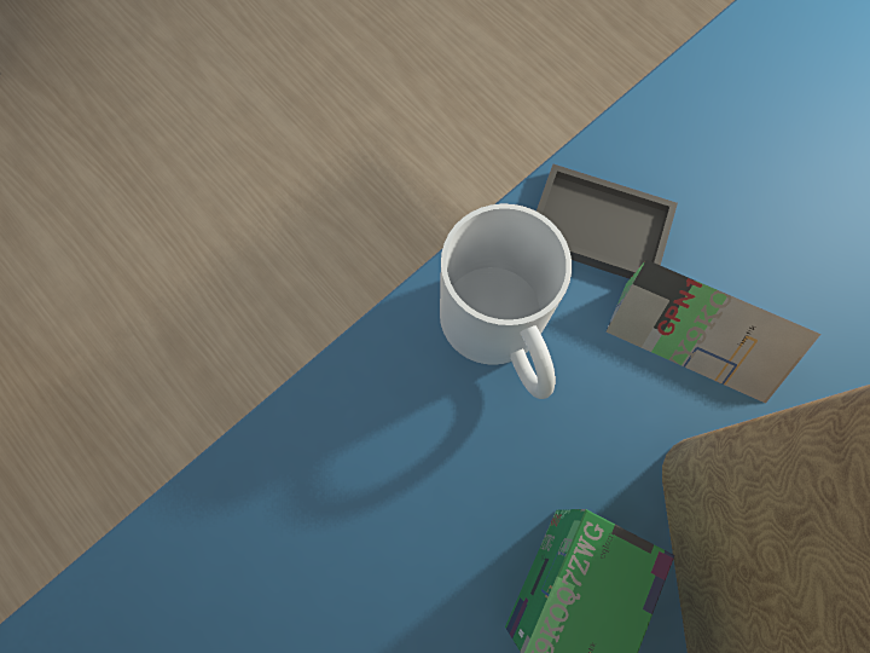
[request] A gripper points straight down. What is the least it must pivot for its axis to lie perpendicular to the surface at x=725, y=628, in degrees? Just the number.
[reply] 90
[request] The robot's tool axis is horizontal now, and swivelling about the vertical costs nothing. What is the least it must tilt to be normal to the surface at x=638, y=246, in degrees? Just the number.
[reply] 90
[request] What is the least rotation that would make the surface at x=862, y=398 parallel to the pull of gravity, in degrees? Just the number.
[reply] 1
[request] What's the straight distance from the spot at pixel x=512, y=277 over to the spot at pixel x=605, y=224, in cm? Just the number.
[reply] 8.0
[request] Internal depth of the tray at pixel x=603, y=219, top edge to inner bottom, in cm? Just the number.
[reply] 0.8
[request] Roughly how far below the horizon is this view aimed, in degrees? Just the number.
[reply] 73
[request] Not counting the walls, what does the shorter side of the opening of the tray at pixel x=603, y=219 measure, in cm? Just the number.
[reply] 5.3
